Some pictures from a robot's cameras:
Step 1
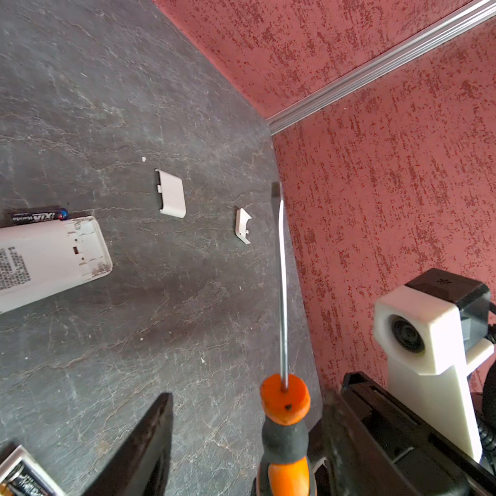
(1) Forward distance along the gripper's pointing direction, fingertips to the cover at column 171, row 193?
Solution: 297 mm.
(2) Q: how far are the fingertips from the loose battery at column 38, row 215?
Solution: 224 mm.
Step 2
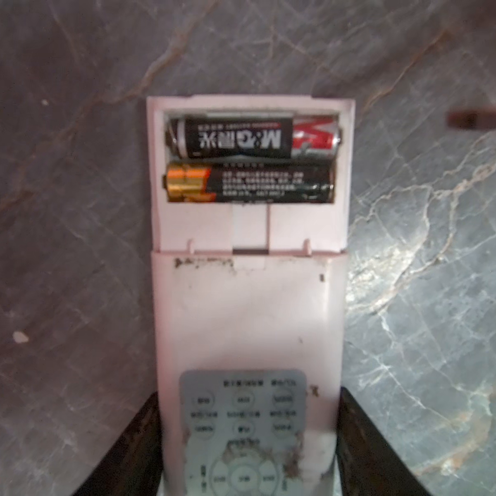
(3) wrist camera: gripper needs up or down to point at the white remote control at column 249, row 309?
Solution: Up.
